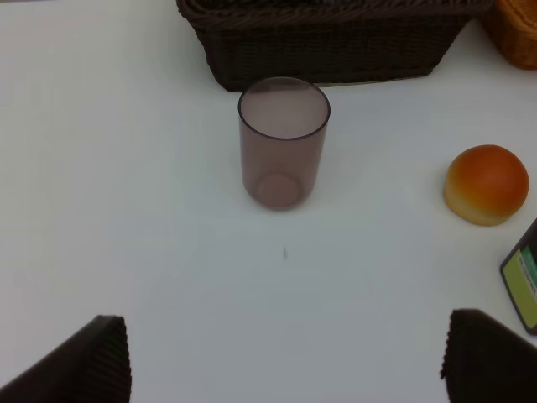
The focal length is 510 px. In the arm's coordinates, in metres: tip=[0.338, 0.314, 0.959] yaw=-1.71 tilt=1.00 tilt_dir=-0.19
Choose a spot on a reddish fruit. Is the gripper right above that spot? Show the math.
Reddish fruit: at (486, 185)
Where the gripper would land: below the picture
Gap right in the picture ~ 0.182 m
Gap up in the picture ~ 0.194 m
Picture right, in the arm's axes = (cos(yaw), sin(yaw)) = (cos(-1.71), sin(-1.71)) = (-0.139, -0.990)
Picture up, in the arm's axes = (-sin(yaw), cos(yaw)) = (0.990, -0.139)
Move = gap right * picture right + gap up * picture up = 0.182 * (-0.139, -0.990) + 0.194 * (0.990, -0.139) = (0.167, -0.207) m
Target = tip + move = (0.338, 0.314) + (0.167, -0.207) = (0.505, 0.107) m
Distance to move = sqrt(0.167**2 + (-0.207)**2) = 0.266 m
Lined up (within 0.02 m)? 0.266 >= 0.02, so no
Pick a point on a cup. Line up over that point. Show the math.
Cup: at (283, 142)
Where the gripper would land: below the picture
Gap right in the picture ~ 0.017 m
Gap up in the picture ~ 0.189 m
Picture right, in the arm's axes = (cos(yaw), sin(yaw)) = (cos(-1.71), sin(-1.71)) = (-0.139, -0.990)
Picture up, in the arm's axes = (-sin(yaw), cos(yaw)) = (0.990, -0.139)
Move = gap right * picture right + gap up * picture up = 0.017 * (-0.139, -0.990) + 0.189 * (0.990, -0.139) = (0.185, -0.043) m
Target = tip + move = (0.338, 0.314) + (0.185, -0.043) = (0.523, 0.271) m
Distance to move = sqrt(0.185**2 + (-0.043)**2) = 0.190 m
Already lined up (within 0.02 m)? 0.190 >= 0.02, so no
